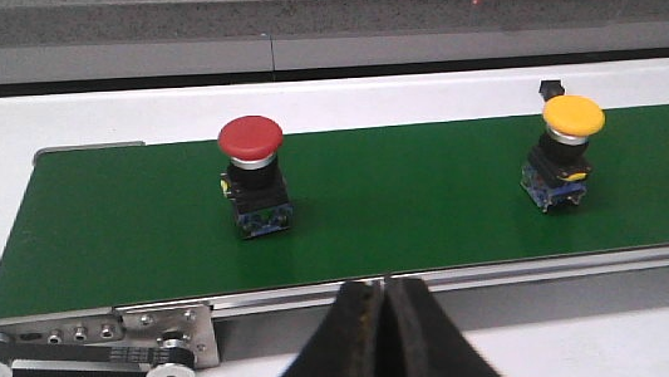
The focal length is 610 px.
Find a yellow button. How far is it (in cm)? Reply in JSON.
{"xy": [571, 114], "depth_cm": 38.7}
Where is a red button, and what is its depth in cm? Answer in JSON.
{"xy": [250, 137], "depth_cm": 36.3}
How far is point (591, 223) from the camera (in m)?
0.419
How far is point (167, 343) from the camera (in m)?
0.371
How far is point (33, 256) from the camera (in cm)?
38.6
